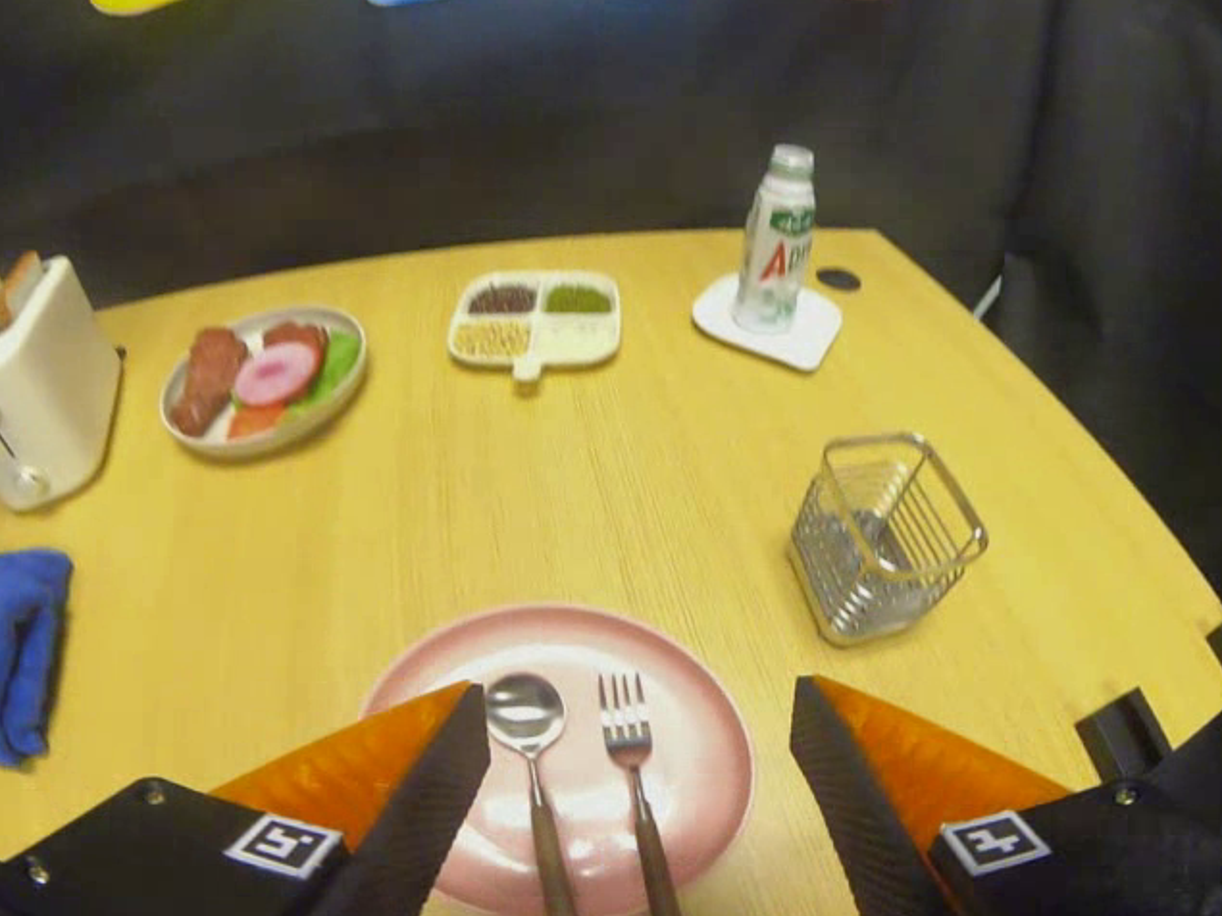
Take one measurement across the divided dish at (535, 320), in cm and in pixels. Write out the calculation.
True span ~ 14.9 cm
Edges: (455, 327), (620, 327)
Apparent span = 620 - 455 = 165 px
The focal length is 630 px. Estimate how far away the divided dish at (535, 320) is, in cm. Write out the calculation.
Depth = focal length * true span / apparent span = 630 * 14.9 / 165 = 56.9 cm
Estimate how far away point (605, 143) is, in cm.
62.6
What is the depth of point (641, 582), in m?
0.36
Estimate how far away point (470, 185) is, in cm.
63.3
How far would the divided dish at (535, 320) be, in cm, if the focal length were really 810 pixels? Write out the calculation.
Depth = focal length * true span / apparent span = 810 * 14.9 / 165 = 73.1 cm
